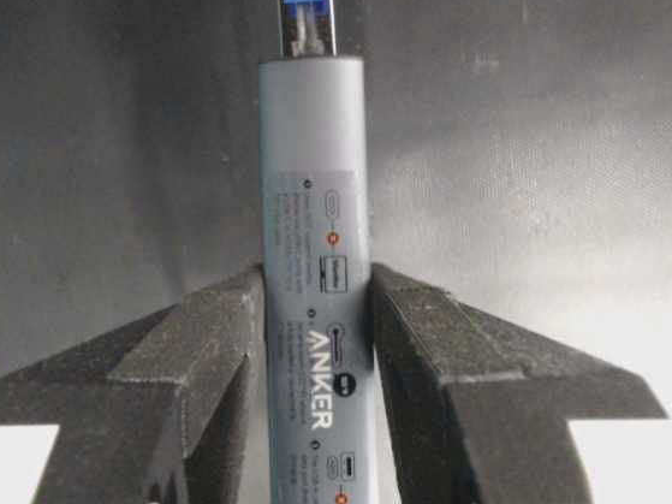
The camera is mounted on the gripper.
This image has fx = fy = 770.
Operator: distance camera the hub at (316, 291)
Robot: The depth is 15 centimeters.
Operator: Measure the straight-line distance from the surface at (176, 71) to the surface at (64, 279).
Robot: Roughly 7 centimeters.
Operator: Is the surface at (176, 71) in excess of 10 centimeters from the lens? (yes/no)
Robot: yes
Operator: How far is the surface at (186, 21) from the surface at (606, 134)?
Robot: Just about 12 centimeters.
